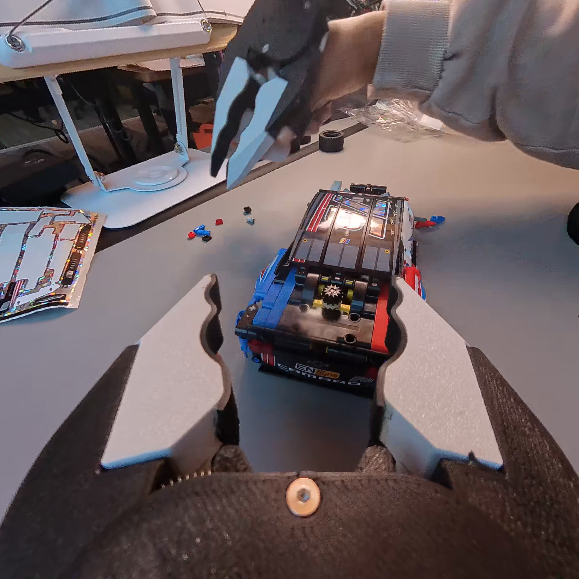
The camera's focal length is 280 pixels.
[request] Which is the far one, point column 448, row 18 or point column 415, row 334?
[reply] Point column 448, row 18
[request] Find the depth of point column 380, row 153.
[reply] About 18.8 inches
[request] point column 448, row 251 vs point column 406, row 272, which is further away
[reply] Point column 448, row 251
[request] What is the depth value of point column 220, row 39?
[reply] About 15.2 inches
[request] how far is point column 220, row 39 from point column 164, row 413 in real life
[reply] About 18.6 inches
[request] How far is point column 380, row 153 away from point column 406, row 272?
[reply] About 14.2 inches
[request] Find out if point column 164, row 413 is farther than 1.6 inches from the camera
[reply] Yep
